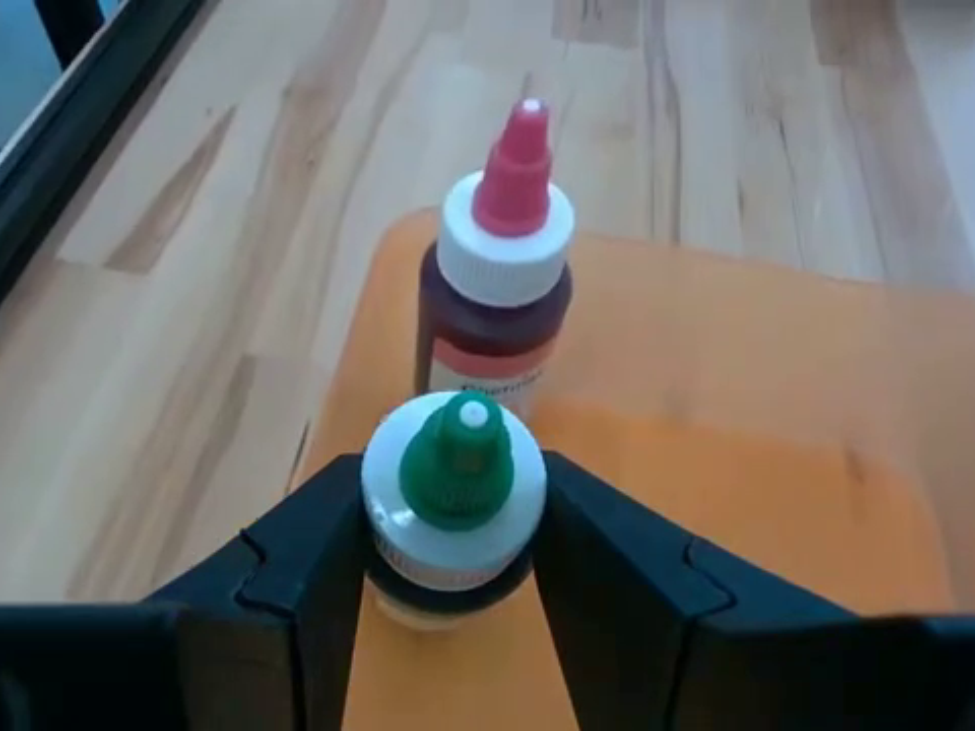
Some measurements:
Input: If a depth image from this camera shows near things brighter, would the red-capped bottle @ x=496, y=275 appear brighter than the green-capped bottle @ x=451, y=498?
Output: No
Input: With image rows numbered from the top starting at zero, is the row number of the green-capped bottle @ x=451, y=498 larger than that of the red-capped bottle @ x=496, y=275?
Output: Yes
